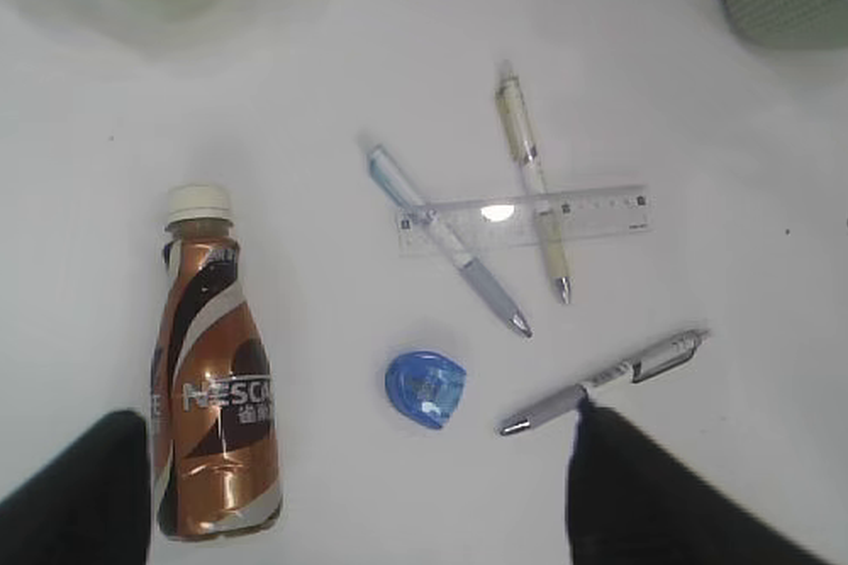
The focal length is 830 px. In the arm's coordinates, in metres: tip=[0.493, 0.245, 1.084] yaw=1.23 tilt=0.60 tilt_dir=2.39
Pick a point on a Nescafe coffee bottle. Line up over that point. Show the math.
Nescafe coffee bottle: pixel (216, 377)
Going straight down, the gripper lands at: (195, 417)
Gap right in the image ≈ 0.009 m
Gap up in the image ≈ 0.018 m
Image right, in the arm's axes = (cos(yaw), sin(yaw)) = (cos(1.23), sin(1.23)) = (0.334, 0.942)
Image up, in the arm's axes = (-sin(yaw), cos(yaw)) = (-0.942, 0.334)
Move = gap right × image right + gap up × image up = 0.009 × (0.334, 0.942) + 0.018 × (-0.942, 0.334) = (-0.014, 0.014) m
New position = tip + move = (0.493, 0.245) + (-0.014, 0.014) = (0.479, 0.259) m
Length of the move = √((-0.014)² + 0.014²) = 0.01980 m
Lined up to begin with (within 0.02 m)? 0.01980 < 0.02, so yes
